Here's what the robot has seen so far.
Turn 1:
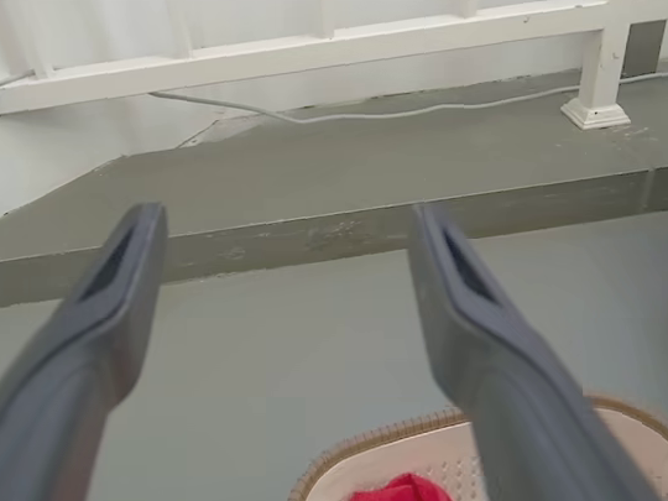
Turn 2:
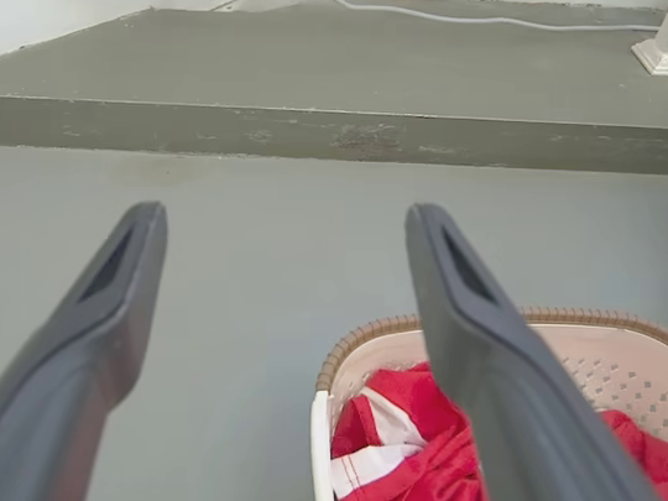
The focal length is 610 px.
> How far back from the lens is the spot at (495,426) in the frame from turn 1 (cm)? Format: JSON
{"result_cm": 8.1}
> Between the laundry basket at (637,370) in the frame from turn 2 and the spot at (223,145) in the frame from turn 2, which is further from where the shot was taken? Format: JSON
{"result": "spot at (223,145) in the frame from turn 2"}
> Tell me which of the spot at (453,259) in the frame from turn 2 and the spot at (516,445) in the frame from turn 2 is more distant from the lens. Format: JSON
{"result": "spot at (453,259) in the frame from turn 2"}
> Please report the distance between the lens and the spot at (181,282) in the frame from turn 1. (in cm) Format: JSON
{"result_cm": 80.0}
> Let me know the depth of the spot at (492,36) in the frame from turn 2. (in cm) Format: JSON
{"result_cm": 87.2}
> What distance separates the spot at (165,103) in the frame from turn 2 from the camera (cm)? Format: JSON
{"result_cm": 69.5}
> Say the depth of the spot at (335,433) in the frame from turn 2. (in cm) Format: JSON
{"result_cm": 46.5}
